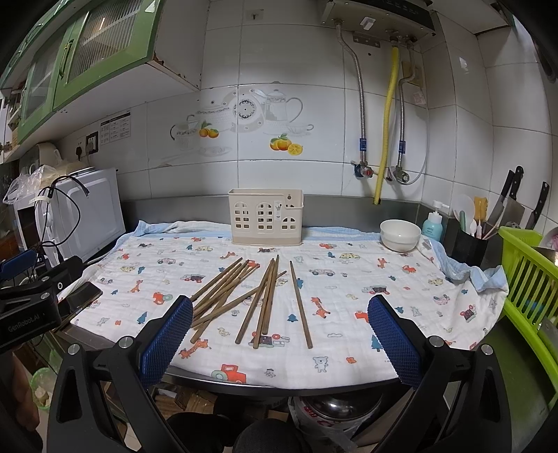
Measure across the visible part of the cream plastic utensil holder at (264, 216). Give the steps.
True size ≈ 18.8 cm
Edges: (230, 217), (301, 217)
Apparent size = 301 - 230 = 71 px
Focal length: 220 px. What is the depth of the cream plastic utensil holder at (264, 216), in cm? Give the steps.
Depth = focal length · true size / apparent size = 220 · 18.8 / 71 = 58.3 cm
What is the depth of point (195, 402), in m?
0.59
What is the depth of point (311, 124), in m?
0.59
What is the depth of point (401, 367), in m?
0.07
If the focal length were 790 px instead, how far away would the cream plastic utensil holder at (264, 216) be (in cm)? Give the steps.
Depth = focal length · true size / apparent size = 790 · 18.8 / 71 = 209.2 cm
